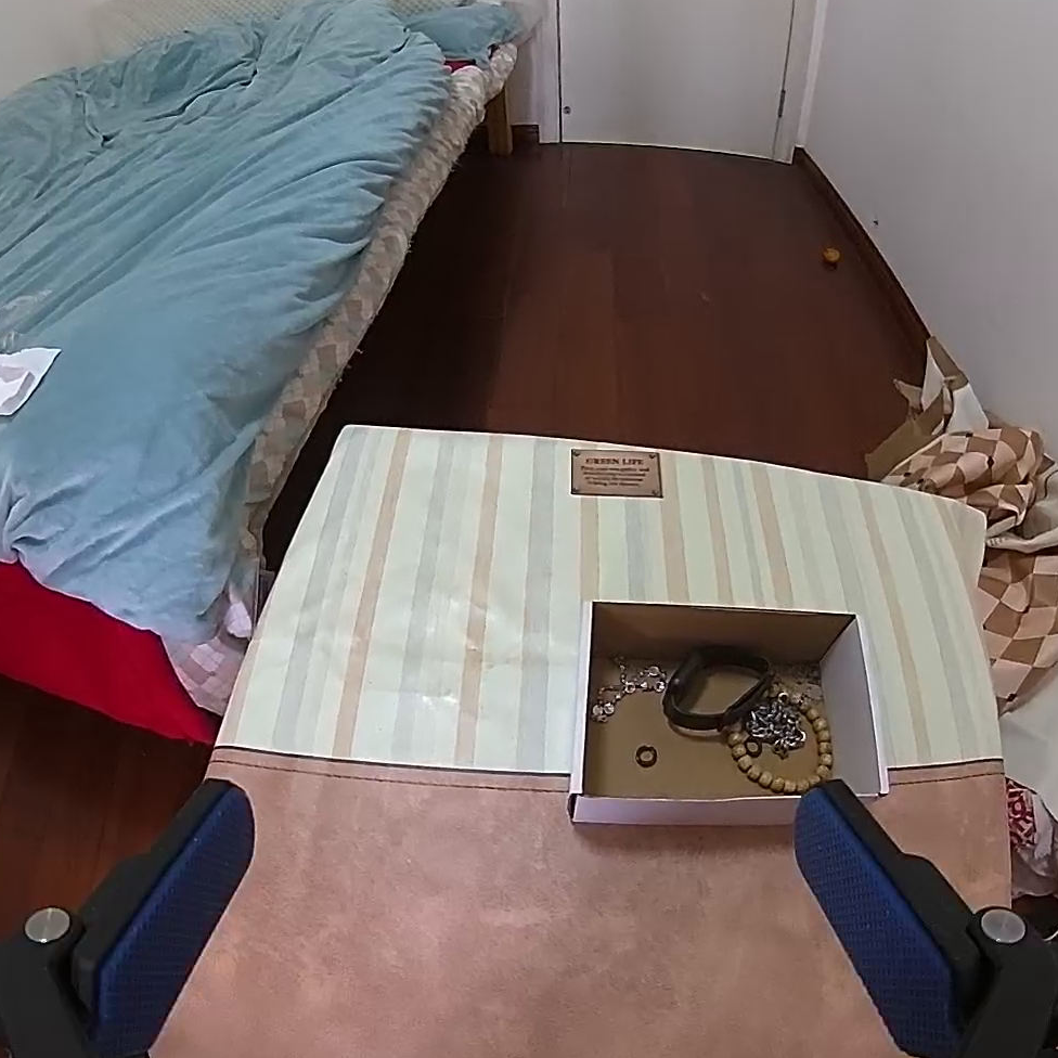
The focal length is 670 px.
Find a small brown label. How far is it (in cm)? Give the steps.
Position in the image: (596, 474)
Edges: (571, 472), (660, 474)
Size in the image = √((660 - 571)² + (474 - 472)²) = 89 px
Real size ≈ 7.5 cm
Distance = focal length · real size / size in the image = 670 · 7.5 / 89 = 56.5 cm
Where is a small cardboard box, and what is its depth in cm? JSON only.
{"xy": [692, 782], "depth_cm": 40.4}
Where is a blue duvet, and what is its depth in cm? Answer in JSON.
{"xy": [163, 214], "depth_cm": 63.6}
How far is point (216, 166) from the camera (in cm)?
69.4
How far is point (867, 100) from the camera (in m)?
1.305
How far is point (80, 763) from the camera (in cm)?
86.5
